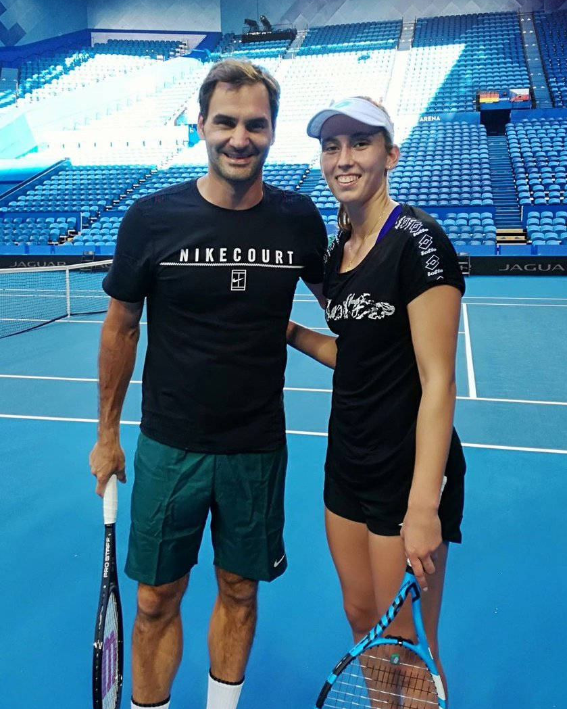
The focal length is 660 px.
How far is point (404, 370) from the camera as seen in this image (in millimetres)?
1789

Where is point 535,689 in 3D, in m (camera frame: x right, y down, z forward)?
(0.98, 1.30, 2.61)

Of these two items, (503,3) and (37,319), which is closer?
(37,319)

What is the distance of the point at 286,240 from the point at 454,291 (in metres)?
0.61

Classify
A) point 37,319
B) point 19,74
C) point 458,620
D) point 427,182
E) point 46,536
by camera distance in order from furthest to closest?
1. point 19,74
2. point 427,182
3. point 37,319
4. point 46,536
5. point 458,620

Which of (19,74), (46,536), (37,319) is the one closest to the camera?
(46,536)

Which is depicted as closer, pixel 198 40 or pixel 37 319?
pixel 37 319

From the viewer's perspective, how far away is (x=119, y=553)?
11.7 ft

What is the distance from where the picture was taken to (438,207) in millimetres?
17890

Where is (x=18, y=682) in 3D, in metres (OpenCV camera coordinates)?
(-1.05, 1.30, 2.62)

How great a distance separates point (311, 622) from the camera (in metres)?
3.02

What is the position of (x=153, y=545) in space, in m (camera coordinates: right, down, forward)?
(-0.41, 0.60, 2.07)

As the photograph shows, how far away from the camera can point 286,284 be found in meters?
2.09

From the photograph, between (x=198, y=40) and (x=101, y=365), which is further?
(x=198, y=40)

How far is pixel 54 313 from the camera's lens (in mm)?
11488

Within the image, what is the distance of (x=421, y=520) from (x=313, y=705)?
1261 millimetres

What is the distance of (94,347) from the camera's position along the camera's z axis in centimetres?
846

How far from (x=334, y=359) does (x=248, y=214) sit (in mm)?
550

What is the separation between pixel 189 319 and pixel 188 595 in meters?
1.74

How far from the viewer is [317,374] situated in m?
7.40

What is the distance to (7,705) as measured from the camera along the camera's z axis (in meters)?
2.50

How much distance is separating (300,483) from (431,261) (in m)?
3.01

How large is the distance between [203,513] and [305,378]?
16.7 ft
